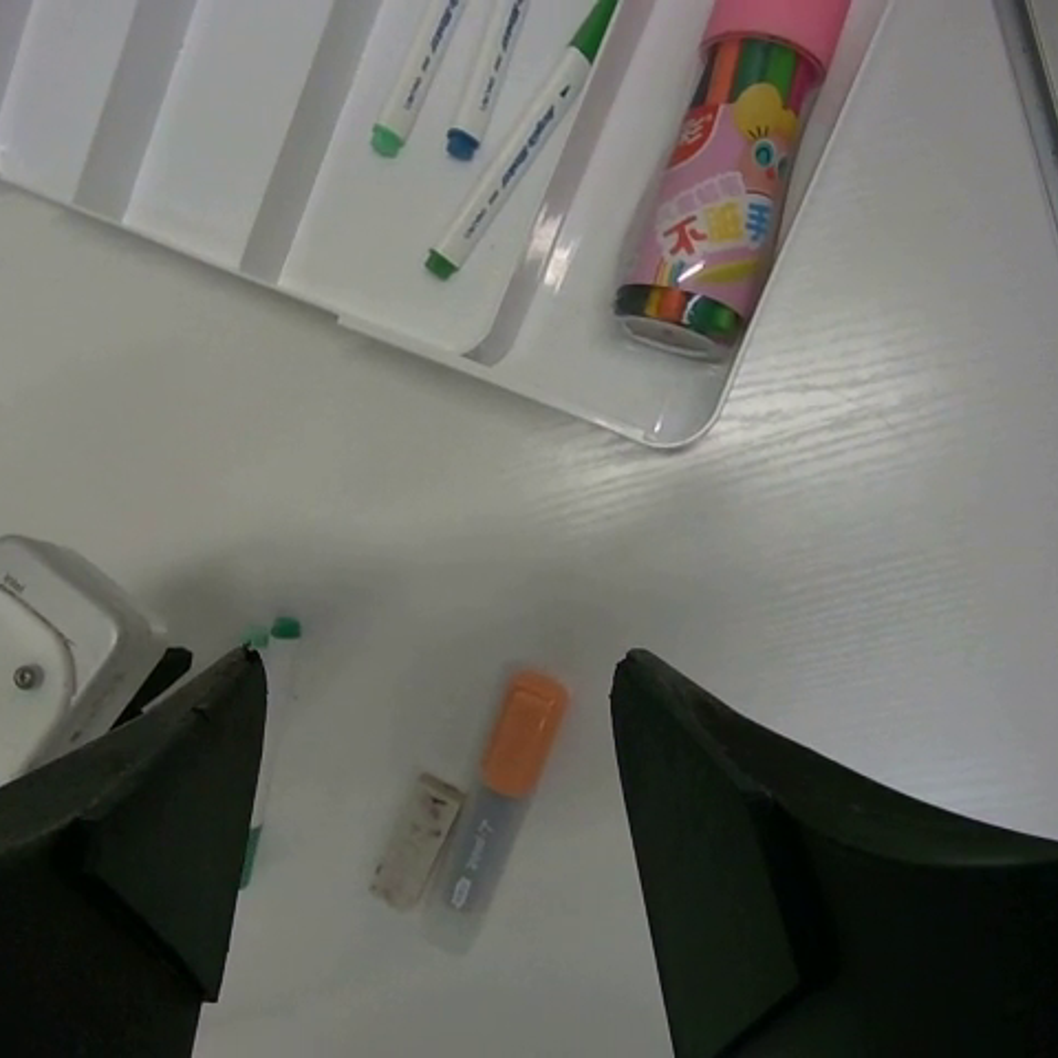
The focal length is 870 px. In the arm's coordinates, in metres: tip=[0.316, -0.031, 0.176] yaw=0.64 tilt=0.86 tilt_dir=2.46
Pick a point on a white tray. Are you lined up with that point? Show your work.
White tray: pixel (197, 122)
Spot straight below the gripper: (583, 578)
Error right in the picture ~ -0.158 m
Error up in the picture ~ 0.188 m
Picture right, in the arm's axes = (cos(yaw), sin(yaw)) = (cos(0.64), sin(0.64)) = (0.802, 0.597)
Picture up, in the arm's axes = (-sin(yaw), cos(yaw)) = (-0.597, 0.802)
Move = error right * picture right + error up * picture up = -0.158 * (0.802, 0.597) + 0.188 * (-0.597, 0.802) = (-0.239, 0.056) m
New position = tip + move = (0.316, -0.031) + (-0.239, 0.056) = (0.077, 0.025) m
Length of the move = sqrt((-0.239)**2 + 0.056**2) = 0.245 m
Lined up (within 0.02 m)? 0.245 >= 0.02, so no
